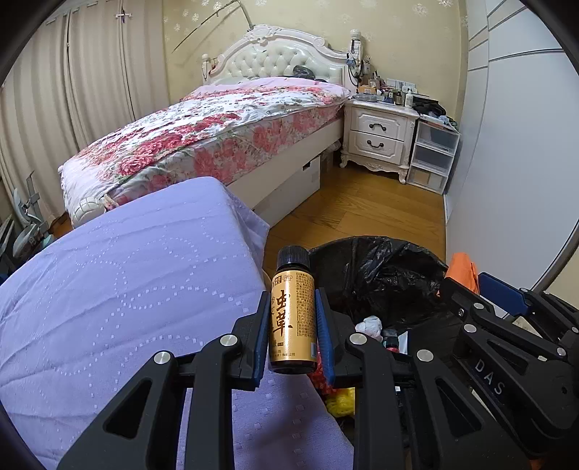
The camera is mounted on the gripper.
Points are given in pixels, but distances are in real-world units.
Question: Calculate the distance from the spot at pixel (375, 187) to the spot at pixel (166, 233). No need to be exact. Reply in plain English.
Answer: Around 1507 mm.

Question: How far away does the spot at pixel (314, 106) sit from the point where this was shot? No need to be exact. Reply in plain English.
Answer: Its depth is about 1033 mm.

Question: If you measured from the camera, would the spot at pixel (375, 187) or the spot at pixel (378, 218) be closer? Reply in plain English.
Answer: The spot at pixel (378, 218) sits closer.

Question: Work out how far the spot at pixel (324, 157) is from the camera's viewpoint. No need to be exact. Reply in plain English.
Answer: Its depth is about 1463 mm.

